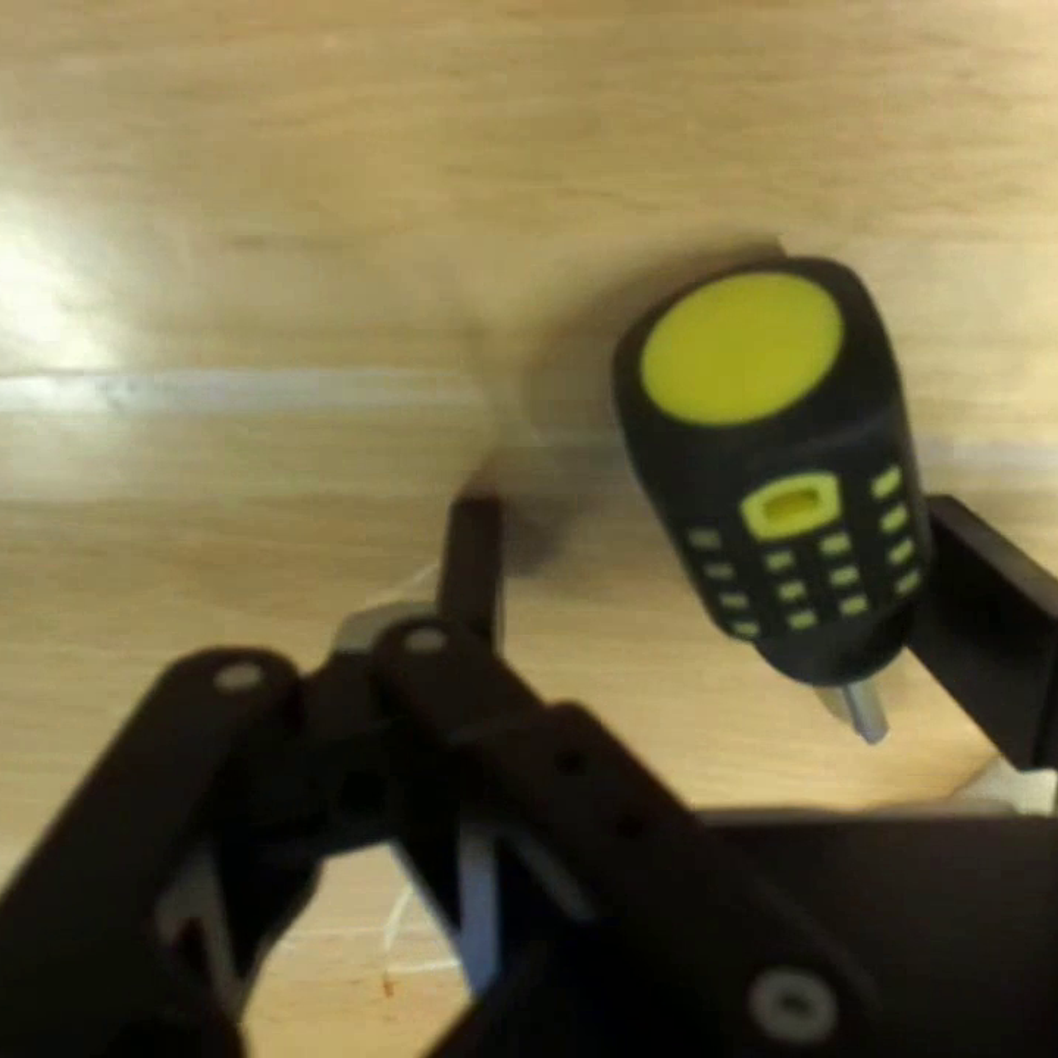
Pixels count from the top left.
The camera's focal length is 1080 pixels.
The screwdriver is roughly 3cm across.
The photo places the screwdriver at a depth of 12cm.
